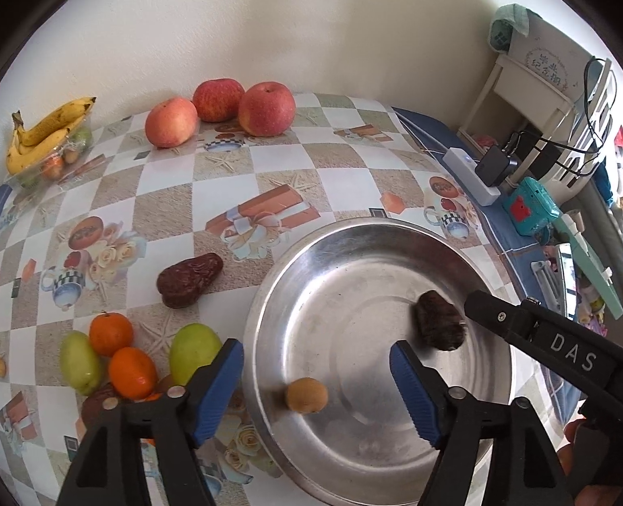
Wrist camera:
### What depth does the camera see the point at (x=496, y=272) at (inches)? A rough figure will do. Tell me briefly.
Around 10 in.

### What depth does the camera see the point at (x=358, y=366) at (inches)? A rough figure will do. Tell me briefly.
Around 7 in.

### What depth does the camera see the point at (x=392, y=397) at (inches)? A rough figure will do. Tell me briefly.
Around 6 in.

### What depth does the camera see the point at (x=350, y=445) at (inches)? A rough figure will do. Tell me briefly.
Around 5 in.

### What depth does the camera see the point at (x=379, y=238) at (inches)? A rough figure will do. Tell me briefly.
Around 8 in.

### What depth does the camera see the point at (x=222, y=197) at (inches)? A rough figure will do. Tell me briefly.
Around 9 in.

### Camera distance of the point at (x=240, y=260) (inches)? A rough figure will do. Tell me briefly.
Around 8 in.

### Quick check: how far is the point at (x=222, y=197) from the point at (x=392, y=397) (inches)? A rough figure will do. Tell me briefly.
Around 9 in, point to point.

